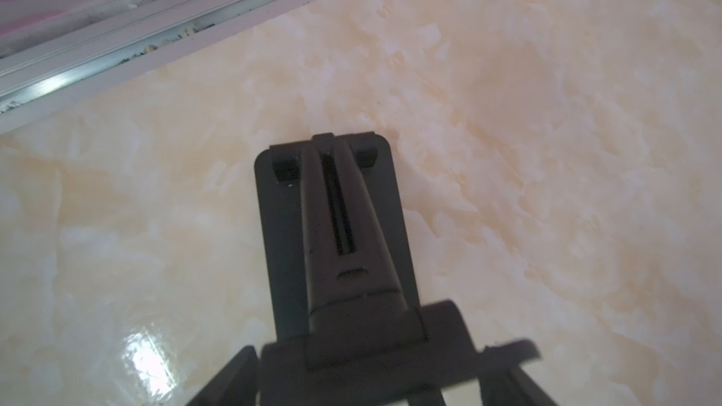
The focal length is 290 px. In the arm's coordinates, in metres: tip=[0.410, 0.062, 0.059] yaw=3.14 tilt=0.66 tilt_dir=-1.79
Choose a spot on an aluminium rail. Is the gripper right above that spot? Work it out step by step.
Aluminium rail: at (103, 56)
Spot straight below the gripper: (349, 326)
Gap right in the image ≈ -0.139 m
Gap up in the image ≈ 0.139 m
Image right, in the arm's axes = (cos(yaw), sin(yaw)) = (cos(3.14), sin(3.14)) = (-1.000, 0.002)
Image up, in the arm's axes = (-sin(yaw), cos(yaw)) = (-0.002, -1.000)
Move = gap right × image right + gap up × image up = -0.139 × (-1.000, 0.002) + 0.139 × (-0.002, -1.000) = (0.139, -0.139) m
Target = tip + move = (0.410, 0.062) + (0.139, -0.139) = (0.549, -0.077) m
Length of the move = √(0.139² + (-0.139)²) = 0.197 m
Lined up (within 0.02 m)? 0.197 ≥ 0.02, so no
